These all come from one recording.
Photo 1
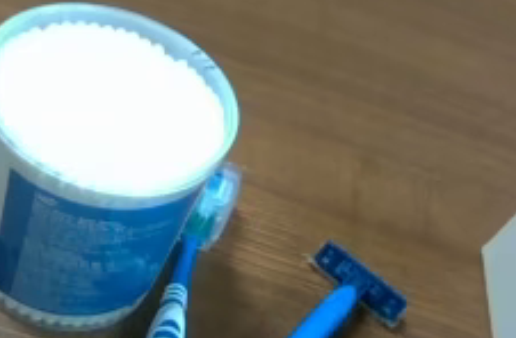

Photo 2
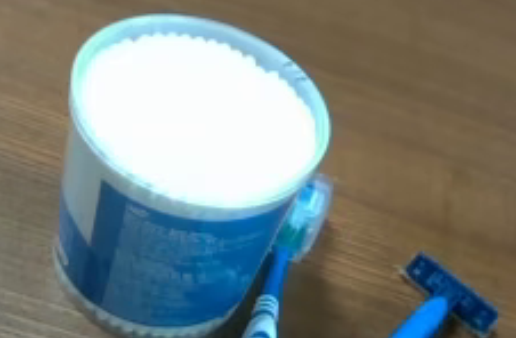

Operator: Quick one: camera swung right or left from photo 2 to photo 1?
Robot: right
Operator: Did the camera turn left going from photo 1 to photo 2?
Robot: yes
